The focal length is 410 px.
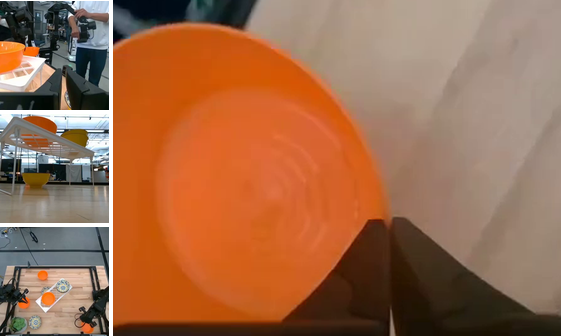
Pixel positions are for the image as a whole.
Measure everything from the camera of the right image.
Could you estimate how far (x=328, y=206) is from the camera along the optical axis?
0.454 feet

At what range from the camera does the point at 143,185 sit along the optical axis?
150 mm

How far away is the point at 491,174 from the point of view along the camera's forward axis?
0.18 meters

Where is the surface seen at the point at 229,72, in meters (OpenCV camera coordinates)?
(-0.035, -0.031, 0.133)

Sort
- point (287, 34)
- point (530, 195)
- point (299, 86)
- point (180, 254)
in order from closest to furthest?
point (299, 86) → point (180, 254) → point (530, 195) → point (287, 34)

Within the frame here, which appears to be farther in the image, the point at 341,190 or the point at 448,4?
the point at 448,4

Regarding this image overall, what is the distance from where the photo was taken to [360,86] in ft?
0.63

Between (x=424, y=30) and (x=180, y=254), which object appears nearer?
(x=180, y=254)

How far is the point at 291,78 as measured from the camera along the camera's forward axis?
12.4 centimetres

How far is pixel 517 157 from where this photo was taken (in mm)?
176

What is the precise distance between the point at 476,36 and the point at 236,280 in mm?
142

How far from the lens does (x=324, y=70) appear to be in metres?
0.20

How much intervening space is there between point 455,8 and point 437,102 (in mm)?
43

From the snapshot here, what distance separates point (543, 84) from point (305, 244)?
122 mm

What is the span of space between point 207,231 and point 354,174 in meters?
0.06

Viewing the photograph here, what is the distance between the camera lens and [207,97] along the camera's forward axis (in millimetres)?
142

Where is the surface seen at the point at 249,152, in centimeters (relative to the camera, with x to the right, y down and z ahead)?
(-3.1, -0.5, 14.4)
